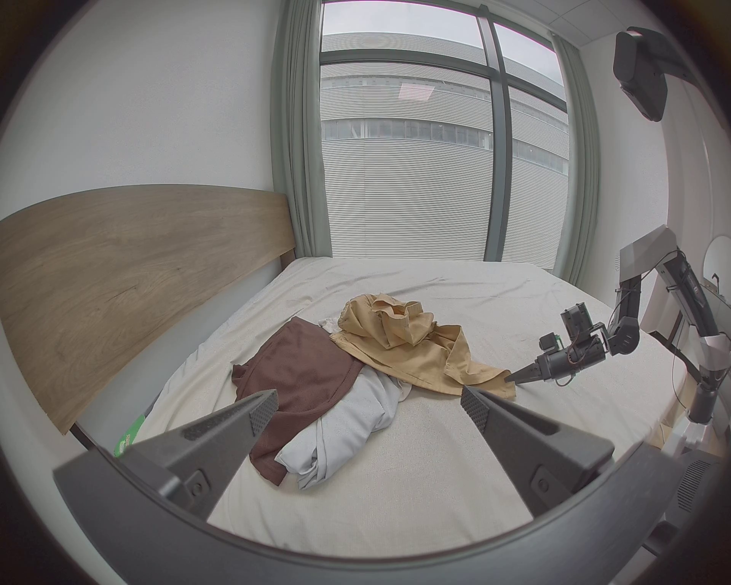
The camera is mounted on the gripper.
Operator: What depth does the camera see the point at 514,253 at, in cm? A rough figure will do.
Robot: 142 cm, roughly.
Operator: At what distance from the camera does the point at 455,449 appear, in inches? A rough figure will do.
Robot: Depth: 10 in.
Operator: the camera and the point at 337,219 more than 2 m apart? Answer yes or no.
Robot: No.
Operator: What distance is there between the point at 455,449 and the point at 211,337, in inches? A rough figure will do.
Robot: Around 27 in, point to point.
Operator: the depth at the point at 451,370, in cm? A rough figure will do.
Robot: About 42 cm.
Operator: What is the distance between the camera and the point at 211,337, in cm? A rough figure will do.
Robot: I'd estimate 52 cm.
